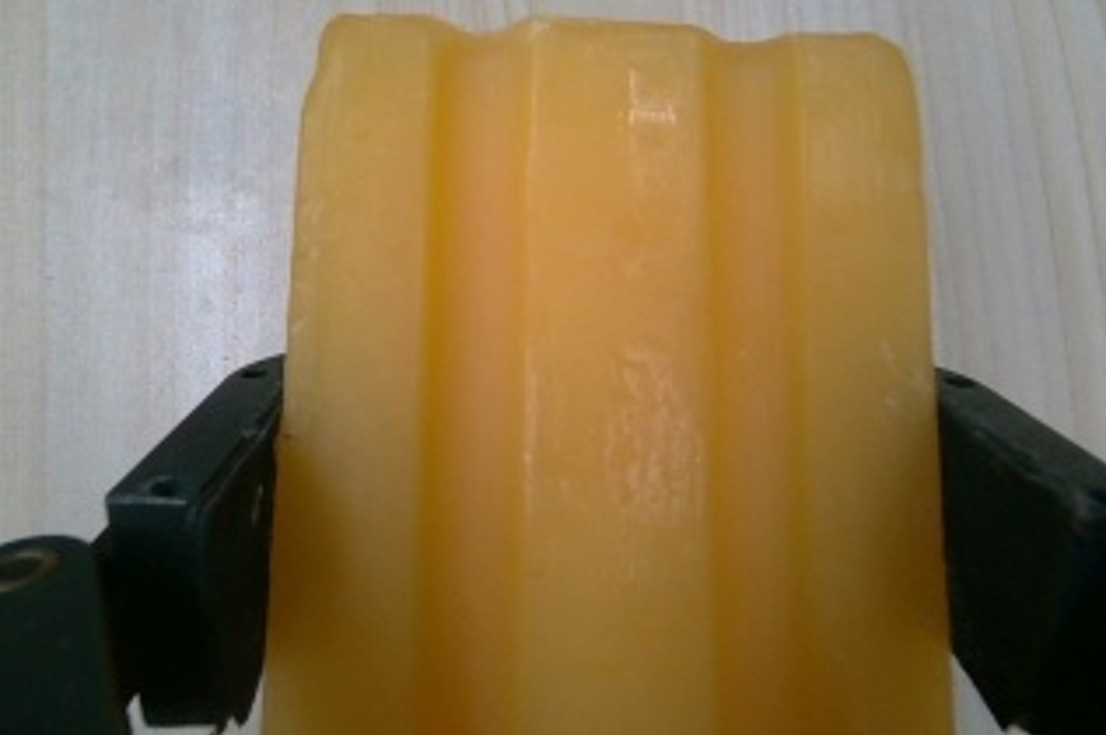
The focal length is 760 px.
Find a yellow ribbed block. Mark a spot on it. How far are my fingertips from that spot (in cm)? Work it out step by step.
Where the fingertips would meet: at (577, 383), depth ≈ 11.2 cm
Yellow ribbed block: at (607, 551), depth ≈ 7.2 cm
Ahead = object depth − fingertip depth = 7.2 − 11.2 = -4.0 cm
Right of the fingertips ≈ 0.0 cm
Down from the fingertips ≈ 1.4 cm
Distance = √(ahead² + right² + down²) = √((-4.0)² + 0.0² + 1.4²) = 4.2 cm
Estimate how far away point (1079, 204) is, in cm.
18.3
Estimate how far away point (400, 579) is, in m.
0.074
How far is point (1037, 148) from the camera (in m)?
0.185
